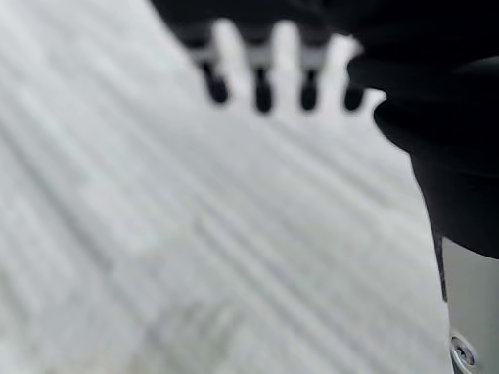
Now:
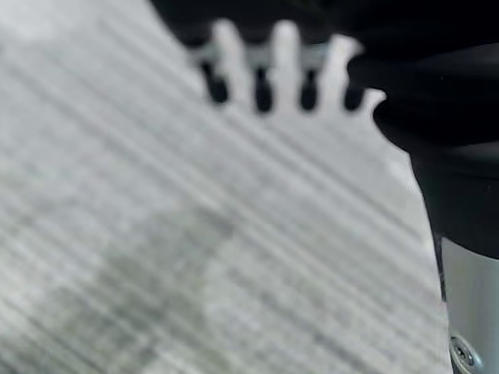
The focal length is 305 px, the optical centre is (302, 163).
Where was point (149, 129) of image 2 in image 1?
[225, 359]
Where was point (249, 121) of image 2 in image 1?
[325, 342]
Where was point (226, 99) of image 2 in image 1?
on the gripper
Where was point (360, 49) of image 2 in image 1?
on the gripper
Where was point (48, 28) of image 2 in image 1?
[154, 238]
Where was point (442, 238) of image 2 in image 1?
on the gripper
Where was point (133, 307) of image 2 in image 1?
out of view
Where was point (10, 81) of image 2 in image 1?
[112, 303]
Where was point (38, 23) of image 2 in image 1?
[147, 233]
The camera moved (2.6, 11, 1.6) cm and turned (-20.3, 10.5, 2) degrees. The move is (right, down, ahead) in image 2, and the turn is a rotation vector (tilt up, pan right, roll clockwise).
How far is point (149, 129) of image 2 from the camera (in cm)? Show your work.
In image 1: (225, 359)
Lens distortion: small
Corrected for the turn = (225, 359) rotated by (20.3, -10.5, -2) degrees = (183, 240)
Parallax in y = 240 - 129 = 111 px
Pixels from centre = 240 - 163 = 77 px
Depth = (focal length * move down - pixels from centre * move ahead) / parallax = (305 * 11 - 77 * 1.6) / 111 = (3355 - 123.2) / 111 = 3231.8 / 111 = 29.1 cm
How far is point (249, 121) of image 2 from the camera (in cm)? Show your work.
In image 1: (325, 342)
Lens distortion: small
Corrected for the turn = (325, 342) rotated by (20.3, -10.5, -2) degrees = (273, 217)
Parallax in y = 217 - 121 = 96 px
Pixels from centre = 217 - 163 = 54 px
Depth = (focal length * move down - pixels from centre * move ahead) / parallax = (305 * 11 - 54 * 1.6) / 96 = (3355 - 86.4) / 96 = 3268.6 / 96 = 34.0 cm
